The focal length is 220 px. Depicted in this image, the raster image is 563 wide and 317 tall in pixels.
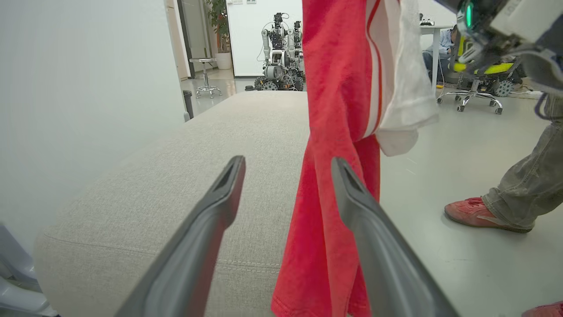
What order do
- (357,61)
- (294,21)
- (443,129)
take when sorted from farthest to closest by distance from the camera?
(294,21) > (443,129) > (357,61)

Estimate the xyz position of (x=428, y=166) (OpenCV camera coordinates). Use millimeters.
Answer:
(748, 70, 1090)

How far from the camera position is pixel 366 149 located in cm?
15.9

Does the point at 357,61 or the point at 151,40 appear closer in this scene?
the point at 357,61

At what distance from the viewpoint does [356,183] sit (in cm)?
8.6

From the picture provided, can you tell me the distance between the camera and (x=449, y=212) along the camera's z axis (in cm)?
76.1

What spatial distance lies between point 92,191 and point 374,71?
496 mm

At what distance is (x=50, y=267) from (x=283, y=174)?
0.415 metres

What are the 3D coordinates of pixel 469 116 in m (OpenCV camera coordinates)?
(1.552, -0.294, 1.735)

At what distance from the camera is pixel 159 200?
35.7 centimetres

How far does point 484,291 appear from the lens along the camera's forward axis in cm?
52.8

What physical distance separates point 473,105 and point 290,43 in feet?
6.944

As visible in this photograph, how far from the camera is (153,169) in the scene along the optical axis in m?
0.434

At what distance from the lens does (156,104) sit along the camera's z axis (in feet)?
3.453

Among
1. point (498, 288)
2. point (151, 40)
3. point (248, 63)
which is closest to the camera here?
point (498, 288)

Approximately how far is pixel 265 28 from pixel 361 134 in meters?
2.852

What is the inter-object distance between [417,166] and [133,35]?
1.450 m

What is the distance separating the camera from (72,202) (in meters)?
0.373

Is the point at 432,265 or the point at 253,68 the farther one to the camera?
the point at 253,68

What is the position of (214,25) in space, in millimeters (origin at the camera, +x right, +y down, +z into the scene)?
(-1250, -2382, 4014)

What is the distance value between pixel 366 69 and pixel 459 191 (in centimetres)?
105.4

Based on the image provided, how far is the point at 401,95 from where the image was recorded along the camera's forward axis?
147 millimetres

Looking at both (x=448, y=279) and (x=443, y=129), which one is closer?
(x=448, y=279)
